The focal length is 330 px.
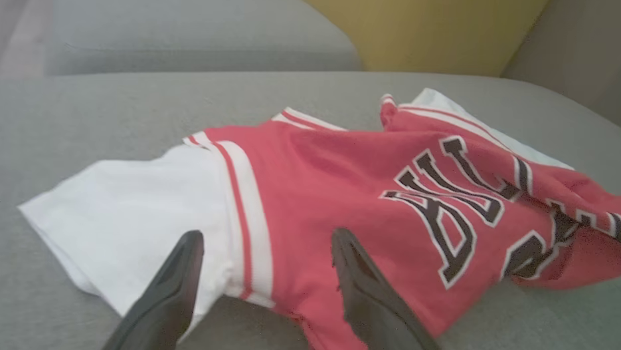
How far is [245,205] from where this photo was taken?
0.517 ft

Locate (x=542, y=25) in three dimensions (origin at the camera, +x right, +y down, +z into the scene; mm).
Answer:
(465, -299, 736)

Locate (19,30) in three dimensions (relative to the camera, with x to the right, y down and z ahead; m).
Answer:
(-1.132, -0.575, 1.157)

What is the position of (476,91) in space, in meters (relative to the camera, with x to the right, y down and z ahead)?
(0.226, -0.113, 0.491)

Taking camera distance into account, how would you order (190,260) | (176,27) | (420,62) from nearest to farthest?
(190,260), (176,27), (420,62)

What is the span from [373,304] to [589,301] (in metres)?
0.233

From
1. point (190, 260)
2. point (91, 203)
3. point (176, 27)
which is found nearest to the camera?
point (190, 260)

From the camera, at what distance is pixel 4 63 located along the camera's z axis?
0.956 meters

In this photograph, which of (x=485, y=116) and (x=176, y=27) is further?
(x=176, y=27)

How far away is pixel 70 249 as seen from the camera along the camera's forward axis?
145 mm

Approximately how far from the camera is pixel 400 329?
70mm

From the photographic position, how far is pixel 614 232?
0.181m

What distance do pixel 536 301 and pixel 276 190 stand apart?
7.12 inches

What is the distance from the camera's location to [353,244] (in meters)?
0.097

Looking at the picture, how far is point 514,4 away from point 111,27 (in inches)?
27.50

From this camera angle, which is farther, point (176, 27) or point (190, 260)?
point (176, 27)

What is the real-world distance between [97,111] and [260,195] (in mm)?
186

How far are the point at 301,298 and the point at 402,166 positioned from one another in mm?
107

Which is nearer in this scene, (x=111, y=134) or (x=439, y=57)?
(x=111, y=134)

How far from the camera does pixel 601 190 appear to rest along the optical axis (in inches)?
8.84

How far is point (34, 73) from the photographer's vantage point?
95.0 cm

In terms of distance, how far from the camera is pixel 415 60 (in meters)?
0.673

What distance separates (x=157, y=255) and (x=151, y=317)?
3.38 inches
